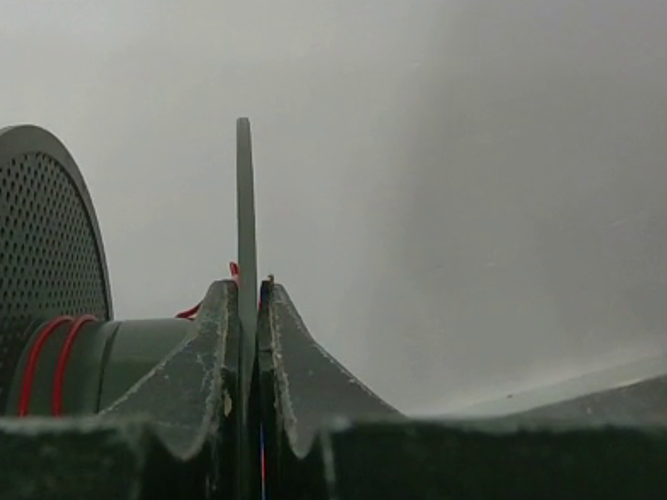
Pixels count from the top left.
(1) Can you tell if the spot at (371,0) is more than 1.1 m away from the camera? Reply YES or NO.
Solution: NO
